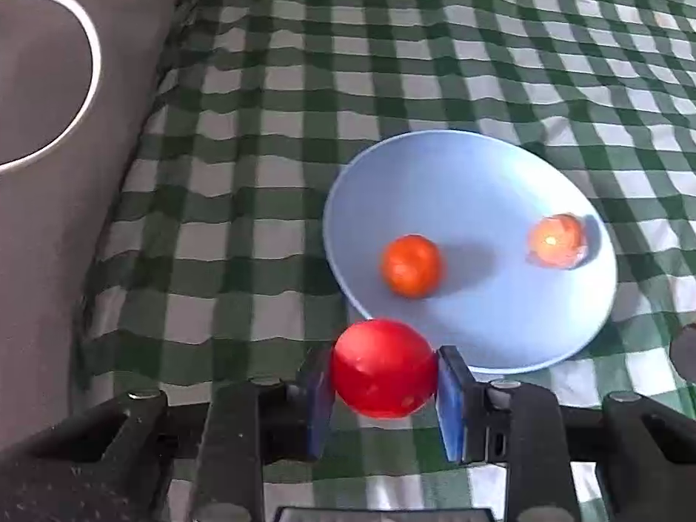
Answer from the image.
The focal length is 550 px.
Operator: How wide must the gripper open to fit around the orange at 412,263?
Options: 19 mm | 36 mm
Robot: 36 mm
Operator: Of the two, the light blue plate at 474,194 and the orange at 412,263, which is closest to the camera?
Options: the orange | the light blue plate
Robot: the orange
